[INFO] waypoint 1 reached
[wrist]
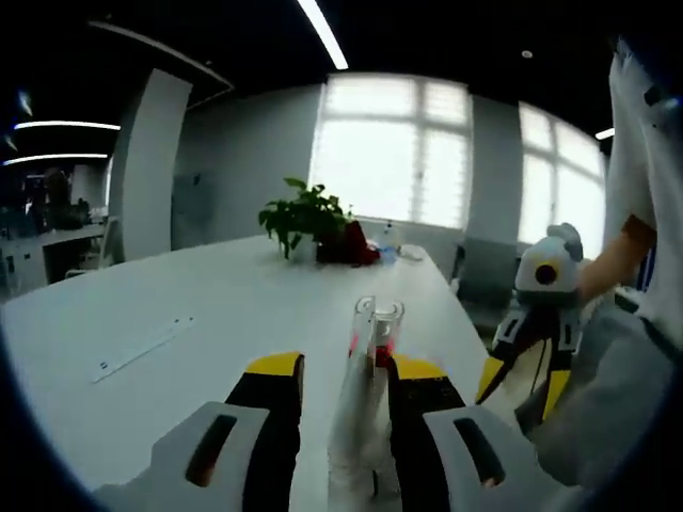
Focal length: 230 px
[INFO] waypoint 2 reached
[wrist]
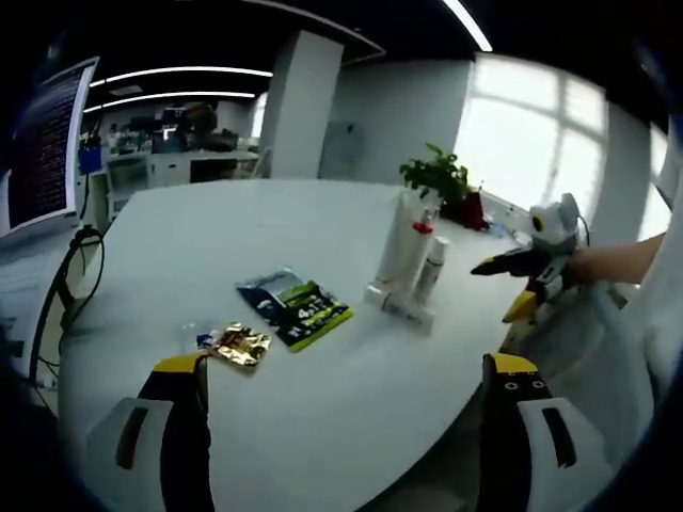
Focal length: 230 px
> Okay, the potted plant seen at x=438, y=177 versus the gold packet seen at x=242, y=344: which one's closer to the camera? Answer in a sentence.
The nearer one is the gold packet.
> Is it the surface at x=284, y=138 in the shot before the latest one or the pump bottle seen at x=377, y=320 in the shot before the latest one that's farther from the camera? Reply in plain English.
the surface at x=284, y=138 in the shot before the latest one
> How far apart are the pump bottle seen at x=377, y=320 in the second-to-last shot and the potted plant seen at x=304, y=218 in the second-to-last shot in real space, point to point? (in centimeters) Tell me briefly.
Somewhere around 75cm.
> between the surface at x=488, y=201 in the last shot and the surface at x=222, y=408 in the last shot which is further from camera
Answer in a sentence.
The surface at x=488, y=201 in the last shot is more distant.
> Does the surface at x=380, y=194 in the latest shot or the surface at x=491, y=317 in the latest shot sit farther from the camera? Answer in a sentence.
The surface at x=380, y=194 in the latest shot is further away.
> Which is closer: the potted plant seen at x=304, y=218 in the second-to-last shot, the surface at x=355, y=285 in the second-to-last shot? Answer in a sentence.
The surface at x=355, y=285 in the second-to-last shot is the nearer one.
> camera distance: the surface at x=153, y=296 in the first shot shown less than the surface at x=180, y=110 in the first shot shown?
yes
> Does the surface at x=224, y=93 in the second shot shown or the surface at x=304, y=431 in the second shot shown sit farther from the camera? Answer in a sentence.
It would be the surface at x=224, y=93 in the second shot shown.
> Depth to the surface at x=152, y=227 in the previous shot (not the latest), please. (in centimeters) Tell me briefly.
Approximately 193cm.
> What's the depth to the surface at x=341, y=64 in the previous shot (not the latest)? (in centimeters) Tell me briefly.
Somewhere near 179cm.
